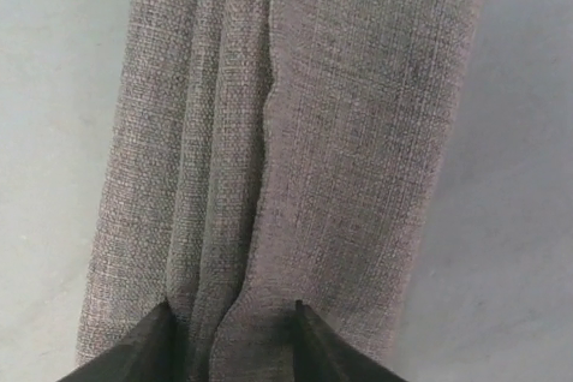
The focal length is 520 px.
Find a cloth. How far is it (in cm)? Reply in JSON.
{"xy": [292, 73], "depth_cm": 13.1}
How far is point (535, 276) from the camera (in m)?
0.175
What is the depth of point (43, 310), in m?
0.150
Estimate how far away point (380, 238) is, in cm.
14.9
